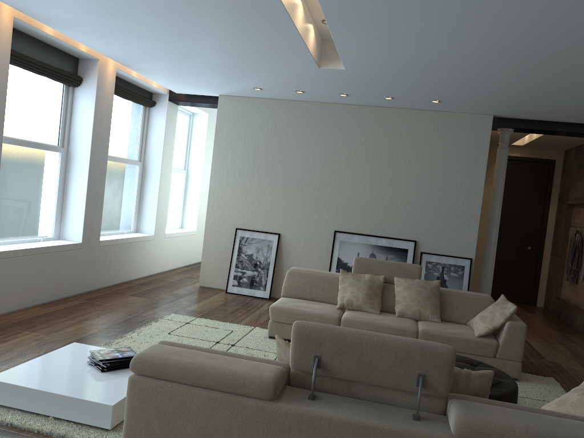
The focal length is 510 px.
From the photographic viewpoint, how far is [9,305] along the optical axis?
5345 mm

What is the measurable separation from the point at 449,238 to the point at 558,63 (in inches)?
123

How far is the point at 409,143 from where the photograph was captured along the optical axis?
722 centimetres

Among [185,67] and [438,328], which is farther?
[185,67]

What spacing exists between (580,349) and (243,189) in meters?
5.14

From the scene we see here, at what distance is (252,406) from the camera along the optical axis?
238 cm

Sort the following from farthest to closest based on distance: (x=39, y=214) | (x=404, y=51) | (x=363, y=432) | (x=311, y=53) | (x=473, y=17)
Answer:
(x=39, y=214) → (x=311, y=53) → (x=404, y=51) → (x=473, y=17) → (x=363, y=432)

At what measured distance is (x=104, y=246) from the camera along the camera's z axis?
274 inches

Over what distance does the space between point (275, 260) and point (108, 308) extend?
253 cm

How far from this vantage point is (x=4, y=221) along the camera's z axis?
220 inches

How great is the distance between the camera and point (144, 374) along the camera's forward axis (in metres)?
2.50

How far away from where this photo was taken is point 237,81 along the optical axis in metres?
6.73

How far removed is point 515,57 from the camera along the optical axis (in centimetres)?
444

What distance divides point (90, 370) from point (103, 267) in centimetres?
367

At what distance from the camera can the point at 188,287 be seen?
7786 mm

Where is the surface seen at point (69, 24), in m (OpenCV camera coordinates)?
(-2.19, -1.91, 4.99)

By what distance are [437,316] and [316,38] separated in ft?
10.5

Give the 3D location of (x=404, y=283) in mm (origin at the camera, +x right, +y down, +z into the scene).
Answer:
(1256, 722, 5641)

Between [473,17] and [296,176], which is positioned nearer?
[473,17]

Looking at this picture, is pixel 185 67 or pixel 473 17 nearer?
pixel 473 17

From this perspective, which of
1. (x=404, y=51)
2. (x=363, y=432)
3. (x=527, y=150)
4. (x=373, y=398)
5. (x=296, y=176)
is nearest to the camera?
(x=363, y=432)

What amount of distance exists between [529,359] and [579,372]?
51cm

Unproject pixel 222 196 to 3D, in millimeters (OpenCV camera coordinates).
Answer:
(-1080, -348, 7820)
